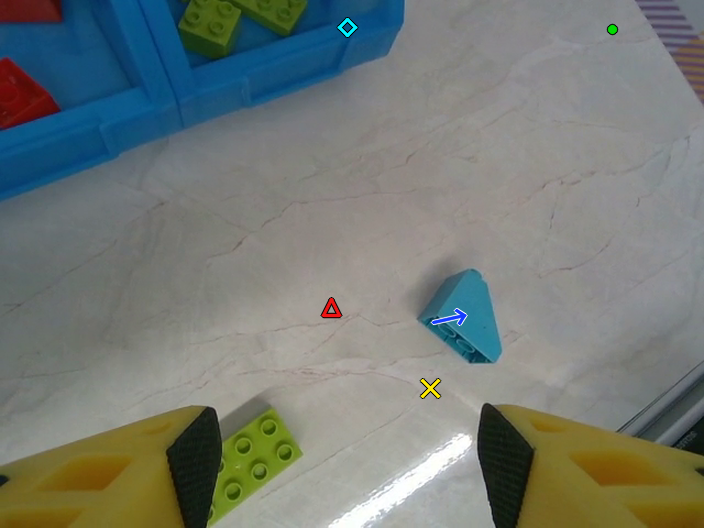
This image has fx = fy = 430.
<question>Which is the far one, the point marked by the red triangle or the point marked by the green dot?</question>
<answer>The point marked by the green dot</answer>
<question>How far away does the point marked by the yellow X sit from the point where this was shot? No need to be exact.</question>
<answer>About 28 centimeters</answer>
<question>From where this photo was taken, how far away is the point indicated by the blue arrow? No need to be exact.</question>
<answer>About 27 centimeters</answer>
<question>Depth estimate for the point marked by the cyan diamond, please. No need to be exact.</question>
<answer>About 26 centimeters</answer>
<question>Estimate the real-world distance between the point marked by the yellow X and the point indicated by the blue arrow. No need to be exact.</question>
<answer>About 6 centimeters</answer>
